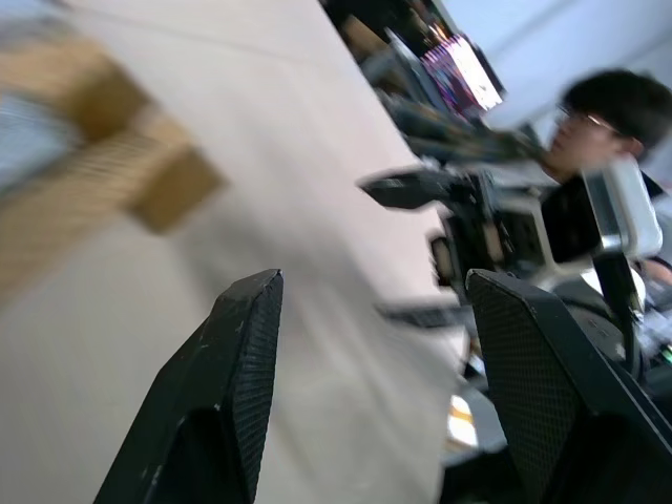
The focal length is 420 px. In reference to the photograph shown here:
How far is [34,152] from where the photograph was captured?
13.8 cm

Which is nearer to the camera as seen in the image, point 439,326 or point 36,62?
point 36,62

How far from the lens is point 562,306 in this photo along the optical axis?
0.075 meters

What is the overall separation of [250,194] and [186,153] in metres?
0.092

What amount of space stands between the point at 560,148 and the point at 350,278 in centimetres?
83.2

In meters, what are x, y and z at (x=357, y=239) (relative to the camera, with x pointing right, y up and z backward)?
(0.018, 0.011, -0.381)

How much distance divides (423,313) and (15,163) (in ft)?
0.632

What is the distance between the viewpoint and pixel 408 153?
740 millimetres

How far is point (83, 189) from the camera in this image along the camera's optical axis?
146 mm

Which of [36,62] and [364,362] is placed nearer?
[36,62]

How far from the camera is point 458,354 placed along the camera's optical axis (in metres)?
0.438

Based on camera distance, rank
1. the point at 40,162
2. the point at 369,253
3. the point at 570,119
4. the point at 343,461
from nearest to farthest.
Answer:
the point at 40,162, the point at 343,461, the point at 369,253, the point at 570,119

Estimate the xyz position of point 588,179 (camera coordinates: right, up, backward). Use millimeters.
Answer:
(107, 31, -177)

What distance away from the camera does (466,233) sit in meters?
0.237

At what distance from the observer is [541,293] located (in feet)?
0.262

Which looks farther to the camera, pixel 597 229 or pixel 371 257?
pixel 371 257

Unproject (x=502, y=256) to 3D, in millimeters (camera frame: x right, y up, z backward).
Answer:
(87, -3, -221)

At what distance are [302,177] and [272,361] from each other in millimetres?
279

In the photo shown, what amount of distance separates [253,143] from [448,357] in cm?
27.5

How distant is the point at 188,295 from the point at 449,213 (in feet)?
0.492

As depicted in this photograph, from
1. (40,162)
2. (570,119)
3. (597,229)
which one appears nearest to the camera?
(40,162)

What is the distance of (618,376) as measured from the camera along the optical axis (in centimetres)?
6.2

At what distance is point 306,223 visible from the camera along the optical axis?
1.061ft
